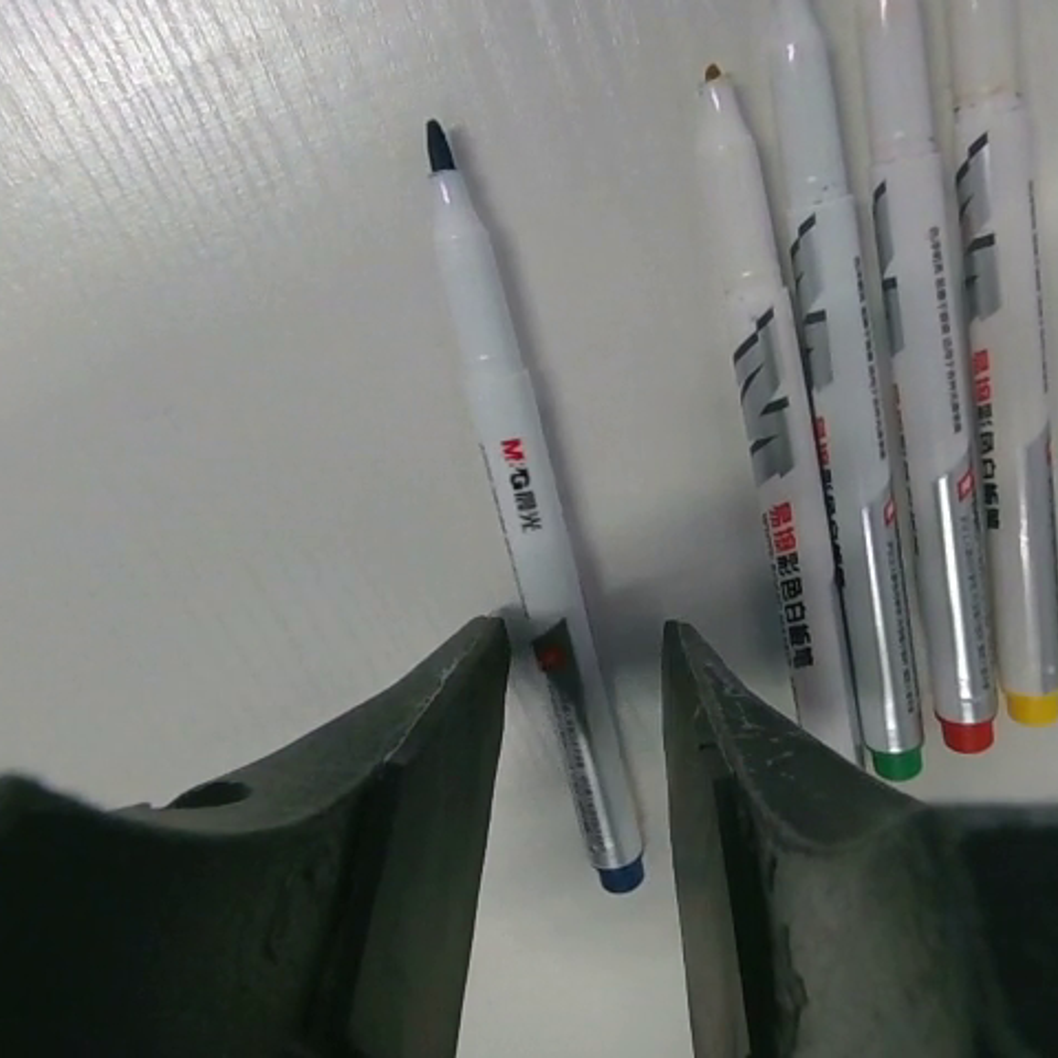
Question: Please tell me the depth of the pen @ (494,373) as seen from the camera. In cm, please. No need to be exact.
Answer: roughly 13 centimeters

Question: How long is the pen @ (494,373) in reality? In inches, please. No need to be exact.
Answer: roughly 5 inches

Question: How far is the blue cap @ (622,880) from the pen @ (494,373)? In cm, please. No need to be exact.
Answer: roughly 10 centimeters

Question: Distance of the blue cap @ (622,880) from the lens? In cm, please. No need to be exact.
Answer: roughly 16 centimeters

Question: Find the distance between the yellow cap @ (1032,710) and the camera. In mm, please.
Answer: roughly 149 millimeters

